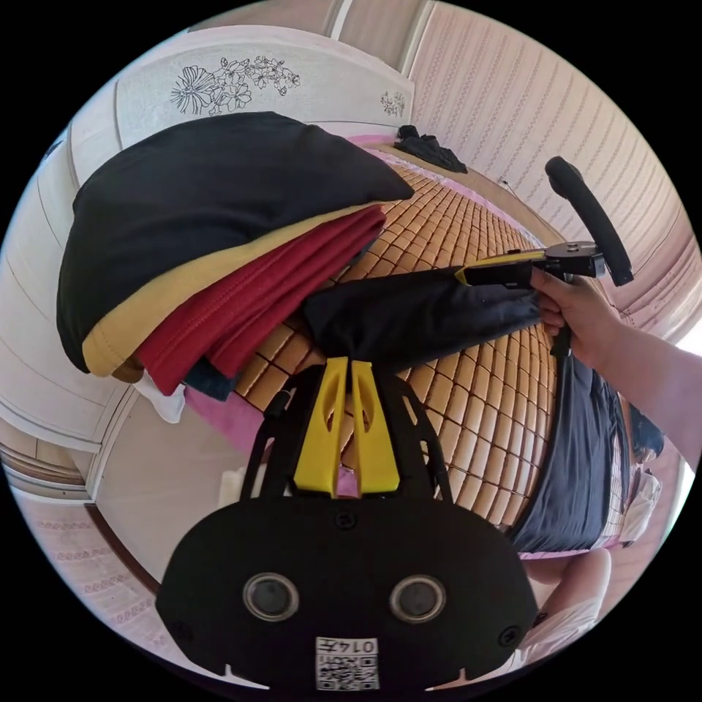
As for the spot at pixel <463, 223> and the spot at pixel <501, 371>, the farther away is the spot at pixel <463, 223>.
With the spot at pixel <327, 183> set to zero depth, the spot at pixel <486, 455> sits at 0.066 metres.
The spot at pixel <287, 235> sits 0.137 metres from the camera.
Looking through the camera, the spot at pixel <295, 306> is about 0.173 metres away.
